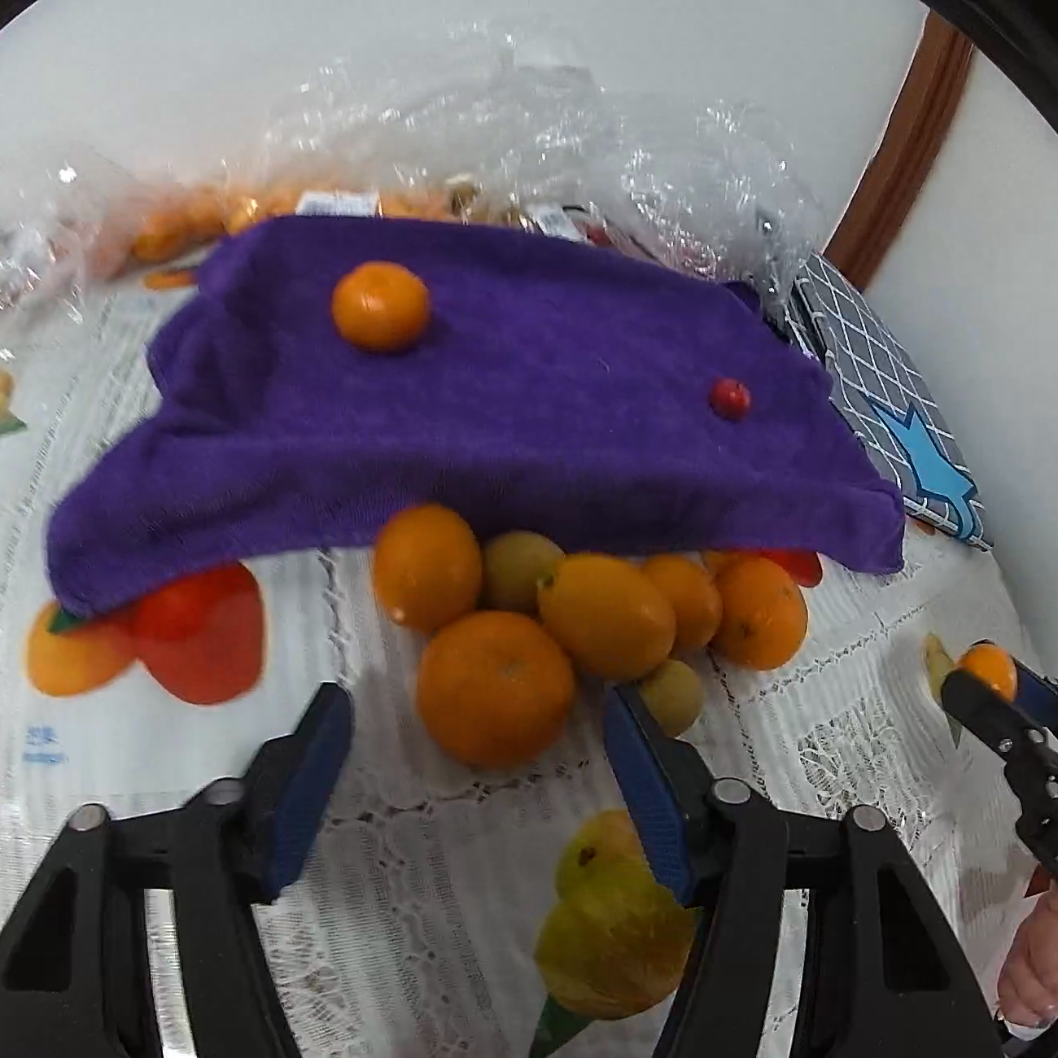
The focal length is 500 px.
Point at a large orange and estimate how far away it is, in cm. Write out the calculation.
Pixel: (495, 688)
Edge pixels: (439, 632), (547, 747)
Apparent size = √((547 − 439)² + (747 − 632)²) = 158 px
Real size ≈ 3.9 cm
Distance from the camera = focal length × real size ÷ apparent size = 500 × 3.9 ÷ 158 = 12.3 cm
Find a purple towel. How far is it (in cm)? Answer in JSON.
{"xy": [487, 424], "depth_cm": 19.7}
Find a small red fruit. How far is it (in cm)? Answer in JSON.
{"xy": [731, 400], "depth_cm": 23.7}
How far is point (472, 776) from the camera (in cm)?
12.6
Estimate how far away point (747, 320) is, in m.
0.289
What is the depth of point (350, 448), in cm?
13.2
